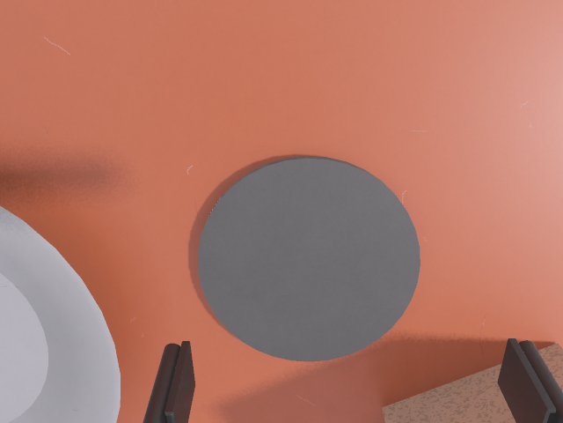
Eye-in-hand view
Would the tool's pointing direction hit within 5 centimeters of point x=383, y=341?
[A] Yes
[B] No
[B] No

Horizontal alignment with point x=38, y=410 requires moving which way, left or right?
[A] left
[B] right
[A] left

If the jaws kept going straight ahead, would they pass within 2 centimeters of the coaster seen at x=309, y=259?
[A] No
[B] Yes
[A] No

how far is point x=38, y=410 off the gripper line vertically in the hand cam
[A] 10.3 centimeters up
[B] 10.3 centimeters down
[B] 10.3 centimeters down

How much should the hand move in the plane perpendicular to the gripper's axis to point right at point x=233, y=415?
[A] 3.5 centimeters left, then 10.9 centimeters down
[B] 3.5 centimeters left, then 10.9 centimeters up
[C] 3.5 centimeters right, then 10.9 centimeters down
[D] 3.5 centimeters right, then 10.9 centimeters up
[A] 3.5 centimeters left, then 10.9 centimeters down

